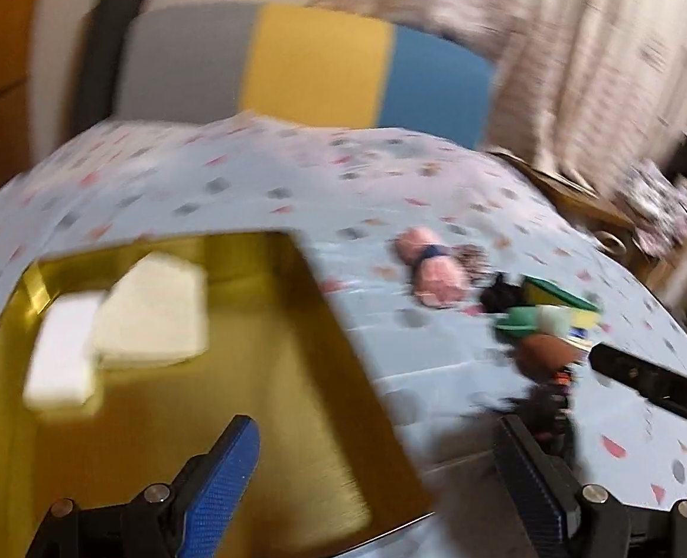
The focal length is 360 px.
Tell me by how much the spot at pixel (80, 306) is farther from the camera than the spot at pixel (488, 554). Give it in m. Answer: Around 0.081 m.
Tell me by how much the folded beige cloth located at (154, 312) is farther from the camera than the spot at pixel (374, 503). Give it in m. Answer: Around 0.067 m.
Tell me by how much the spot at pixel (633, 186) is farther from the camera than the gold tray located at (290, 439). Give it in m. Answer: Around 1.135 m.
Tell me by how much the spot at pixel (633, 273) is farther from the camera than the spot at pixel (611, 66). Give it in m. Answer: Around 0.734 m.
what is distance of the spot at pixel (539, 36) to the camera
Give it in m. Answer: Around 0.915 m.
